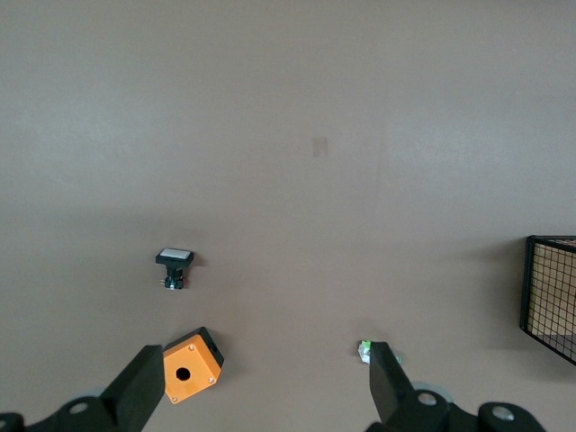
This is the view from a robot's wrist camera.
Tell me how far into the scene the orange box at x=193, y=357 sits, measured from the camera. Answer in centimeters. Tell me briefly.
Approximately 50.4 centimetres.
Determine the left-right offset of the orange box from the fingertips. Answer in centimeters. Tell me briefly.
Around 13.2 centimetres left.
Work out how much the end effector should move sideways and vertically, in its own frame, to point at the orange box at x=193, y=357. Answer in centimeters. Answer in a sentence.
Move the gripper 13.2 centimetres left and 16.7 centimetres down.
